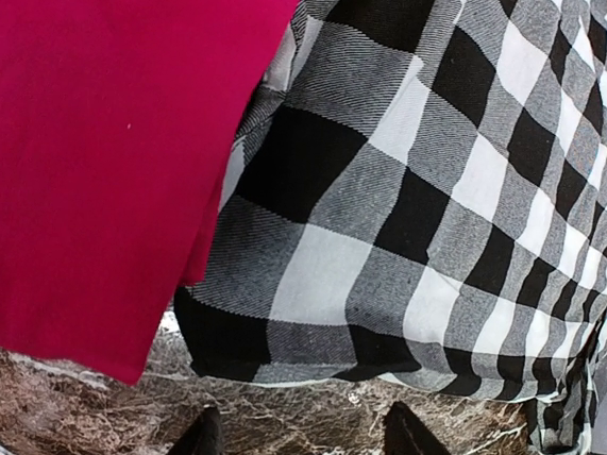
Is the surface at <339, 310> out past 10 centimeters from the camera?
Yes.
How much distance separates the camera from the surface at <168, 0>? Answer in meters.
Close to 0.079 meters.
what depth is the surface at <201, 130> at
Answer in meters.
It's 0.089 meters away.
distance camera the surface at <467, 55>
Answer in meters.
Roughly 0.159 meters.
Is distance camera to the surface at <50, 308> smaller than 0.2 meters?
Yes.
